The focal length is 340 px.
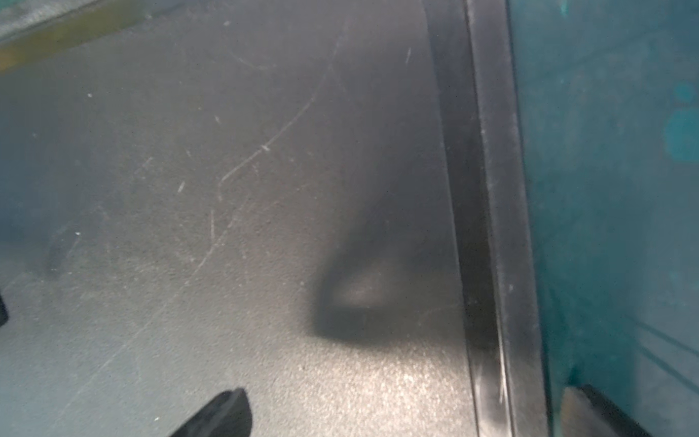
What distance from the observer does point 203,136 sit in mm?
123

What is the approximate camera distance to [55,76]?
0.146 m

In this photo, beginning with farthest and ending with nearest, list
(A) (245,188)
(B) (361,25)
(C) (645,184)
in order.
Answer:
(A) (245,188), (B) (361,25), (C) (645,184)

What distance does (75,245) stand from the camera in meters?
0.152

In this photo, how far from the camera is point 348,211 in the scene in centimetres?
10.6

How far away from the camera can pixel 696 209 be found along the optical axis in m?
0.072

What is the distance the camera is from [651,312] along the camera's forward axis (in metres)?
0.077

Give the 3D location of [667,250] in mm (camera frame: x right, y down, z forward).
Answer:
(79, 7, 75)

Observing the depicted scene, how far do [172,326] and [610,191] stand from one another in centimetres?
15.1

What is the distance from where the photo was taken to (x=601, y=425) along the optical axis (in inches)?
2.88

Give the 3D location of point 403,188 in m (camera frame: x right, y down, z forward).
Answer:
(0.016, -0.008, 0.099)

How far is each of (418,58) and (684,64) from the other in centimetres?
6.3

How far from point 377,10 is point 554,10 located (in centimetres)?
4.6

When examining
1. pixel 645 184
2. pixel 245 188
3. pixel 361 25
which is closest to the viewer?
pixel 645 184

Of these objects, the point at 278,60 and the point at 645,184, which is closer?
the point at 645,184

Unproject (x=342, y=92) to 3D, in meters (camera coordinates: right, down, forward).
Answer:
(-0.001, -0.035, 0.103)

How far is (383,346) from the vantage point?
106 millimetres

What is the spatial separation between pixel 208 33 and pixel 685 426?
6.84 inches

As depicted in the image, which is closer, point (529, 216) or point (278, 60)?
point (529, 216)

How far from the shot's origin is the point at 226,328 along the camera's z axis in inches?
5.05

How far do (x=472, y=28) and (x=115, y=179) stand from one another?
0.133 m

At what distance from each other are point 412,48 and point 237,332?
10.4 centimetres
